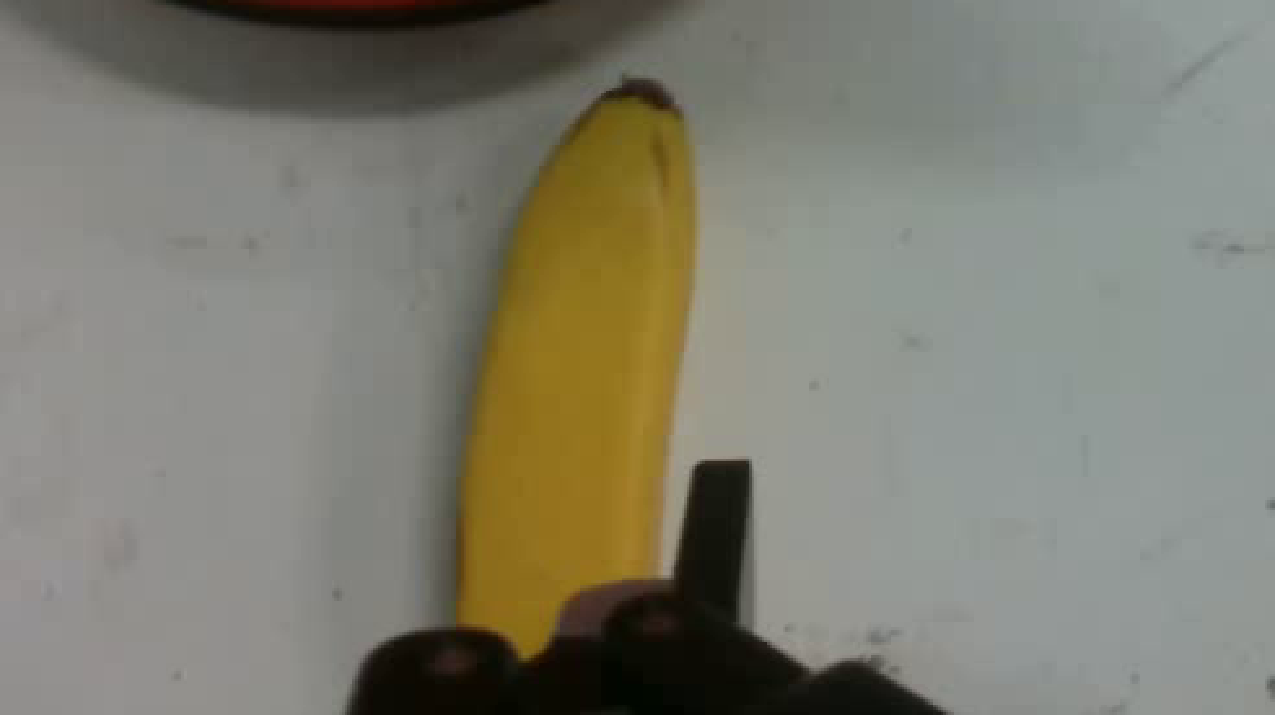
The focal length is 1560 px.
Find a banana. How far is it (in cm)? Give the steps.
Location: (574, 408)
Endpoints: (486, 355), (674, 379)
Size in the image = sqrt((674 - 486)^2 + (379 - 355)^2) = 190 px
True size ≈ 3.5 cm
Distance = focal length * true size / size in the image = 1560 * 3.5 / 190 = 28.7 cm
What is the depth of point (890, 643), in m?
0.316
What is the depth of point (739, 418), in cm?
31.8
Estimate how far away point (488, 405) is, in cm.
29.1
